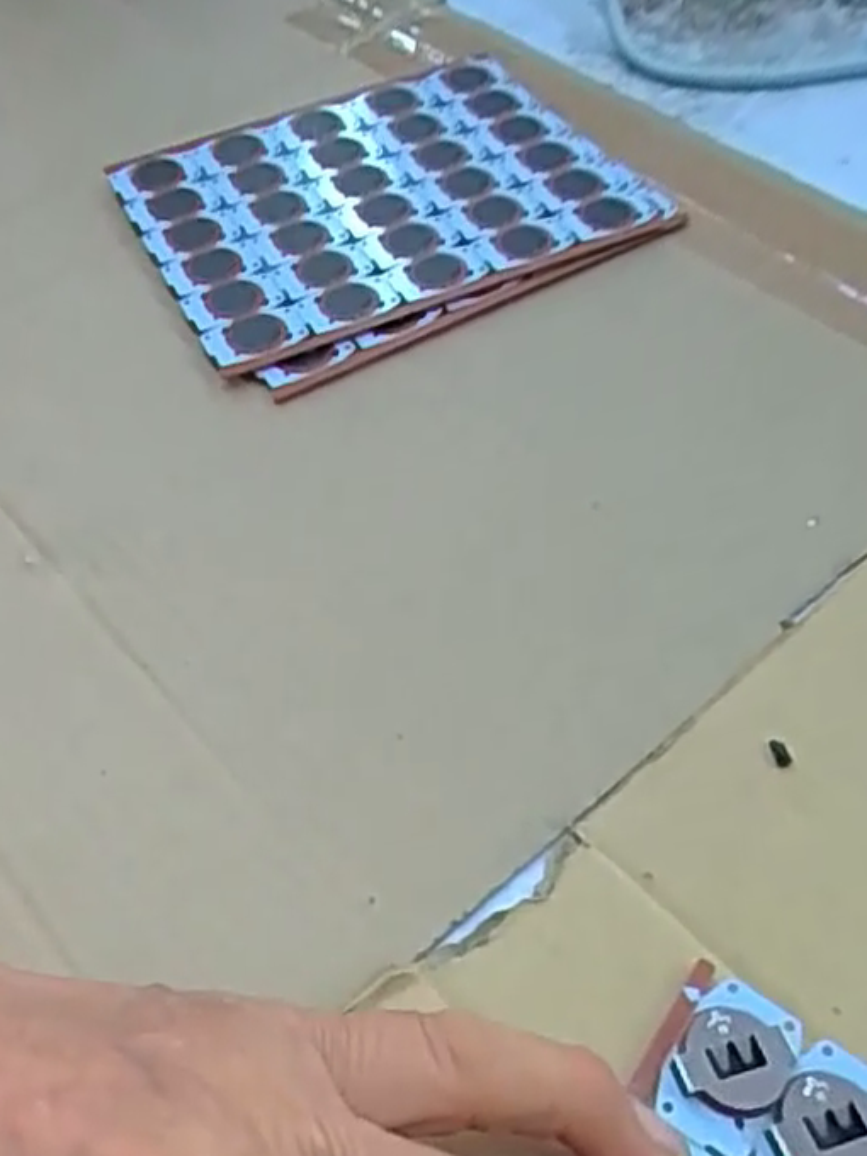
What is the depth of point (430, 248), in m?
0.352
